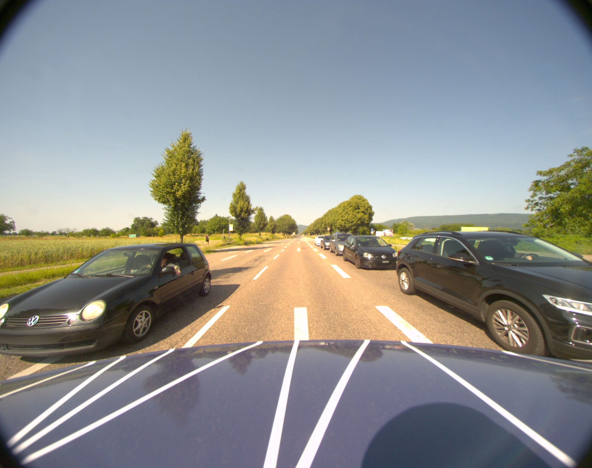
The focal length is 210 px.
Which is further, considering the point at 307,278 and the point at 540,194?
the point at 540,194

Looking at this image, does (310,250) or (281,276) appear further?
(310,250)

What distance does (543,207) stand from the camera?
24442mm

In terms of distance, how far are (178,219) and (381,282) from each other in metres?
17.6

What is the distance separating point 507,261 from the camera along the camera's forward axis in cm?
390

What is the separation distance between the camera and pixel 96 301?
9.42ft

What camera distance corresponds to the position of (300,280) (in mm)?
7657

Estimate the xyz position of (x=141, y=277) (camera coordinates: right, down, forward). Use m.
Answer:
(-3.31, 0.88, 4.43)

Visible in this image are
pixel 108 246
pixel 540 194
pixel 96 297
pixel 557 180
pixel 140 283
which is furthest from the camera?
pixel 540 194

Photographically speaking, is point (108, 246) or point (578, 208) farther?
point (578, 208)

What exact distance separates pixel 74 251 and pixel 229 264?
1282 cm

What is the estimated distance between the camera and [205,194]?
18737 mm

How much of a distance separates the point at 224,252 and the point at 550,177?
3625 centimetres

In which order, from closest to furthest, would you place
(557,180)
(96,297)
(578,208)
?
(96,297), (578,208), (557,180)

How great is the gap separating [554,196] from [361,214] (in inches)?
2035

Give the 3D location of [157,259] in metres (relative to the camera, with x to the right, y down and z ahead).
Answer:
(-2.66, 0.44, 3.96)

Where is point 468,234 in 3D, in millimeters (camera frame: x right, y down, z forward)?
(25224, -214, 30609)

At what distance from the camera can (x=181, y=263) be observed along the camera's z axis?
5268 mm

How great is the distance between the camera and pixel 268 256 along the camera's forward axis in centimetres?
1622

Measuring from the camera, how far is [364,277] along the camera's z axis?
311 inches

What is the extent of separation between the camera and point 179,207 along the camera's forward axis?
58.2 feet

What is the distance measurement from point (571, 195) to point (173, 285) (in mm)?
33833

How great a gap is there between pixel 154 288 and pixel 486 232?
3956cm
